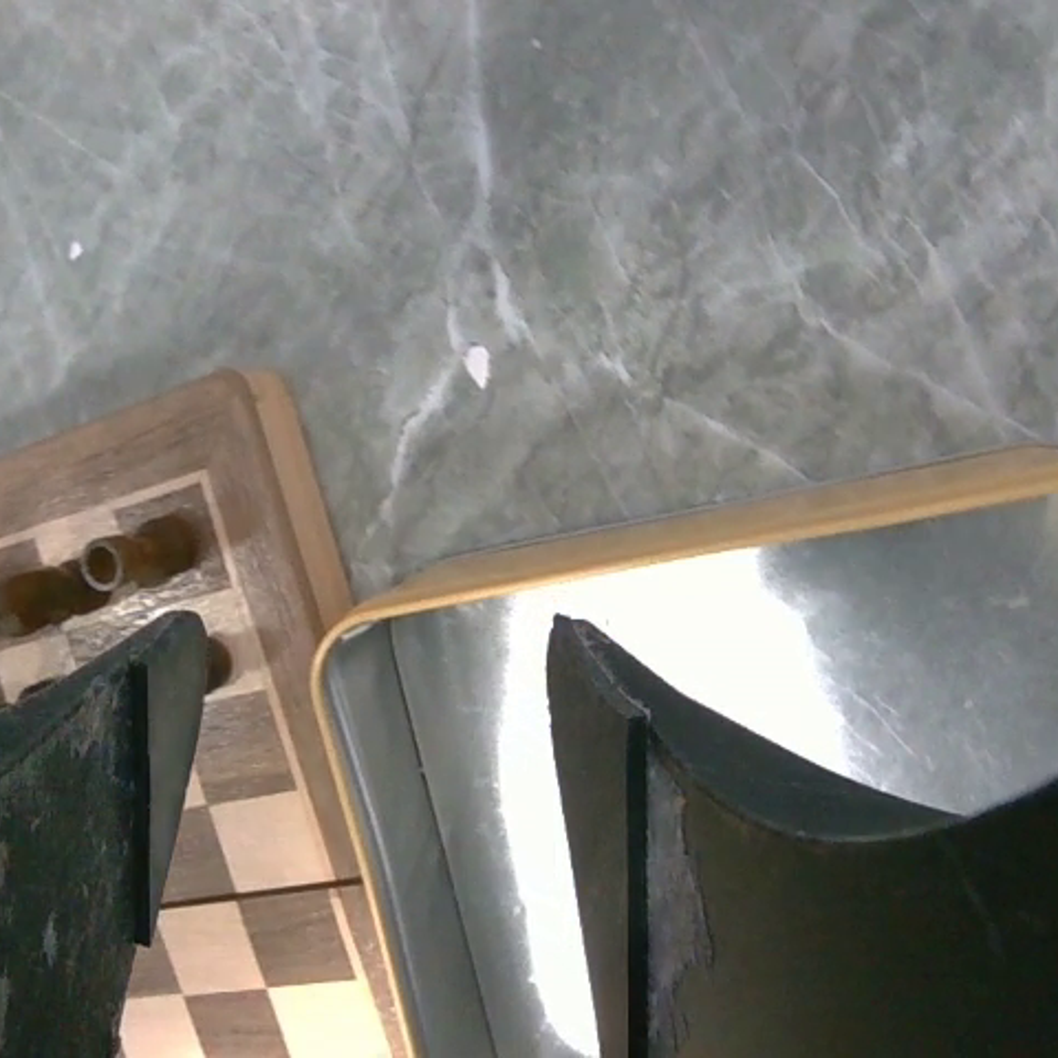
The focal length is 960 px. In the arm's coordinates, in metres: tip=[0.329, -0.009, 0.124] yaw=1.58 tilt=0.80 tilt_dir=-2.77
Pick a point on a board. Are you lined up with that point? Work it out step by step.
Board: pixel (197, 457)
Spot straight below the gripper: (491, 571)
Offset right in the picture ~ -0.090 m
Offset up in the picture ~ 0.022 m
Picture right, in the arm's axes = (cos(yaw), sin(yaw)) = (cos(1.58), sin(1.58)) = (-0.009, 1.000)
Picture up, in the arm's axes = (-sin(yaw), cos(yaw)) = (-1.000, -0.009)
Move = offset right * picture right + offset up * picture up = -0.090 * (-0.009, 1.000) + 0.022 * (-1.000, -0.009) = (-0.021, -0.090) m
Goal = tip + move = (0.329, -0.009) + (-0.021, -0.090) = (0.308, -0.099) m
Distance to move = sqrt((-0.021)**2 + (-0.090)**2) = 0.092 m
Lined up (within 0.02 m)? 0.092 >= 0.02, so no
